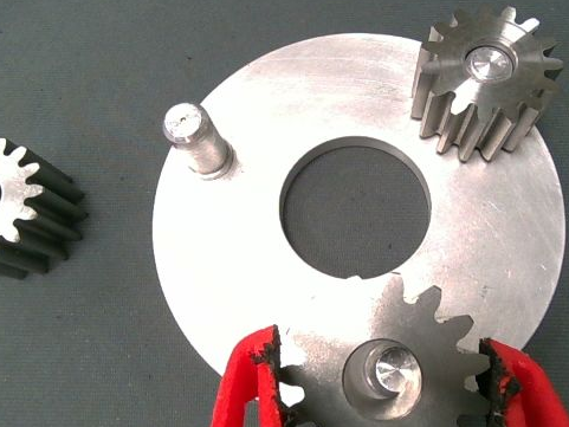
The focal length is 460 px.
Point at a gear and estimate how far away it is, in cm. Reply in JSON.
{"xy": [485, 83], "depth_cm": 13.1}
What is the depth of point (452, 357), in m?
0.086
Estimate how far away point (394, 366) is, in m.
0.089
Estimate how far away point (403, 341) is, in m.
0.086
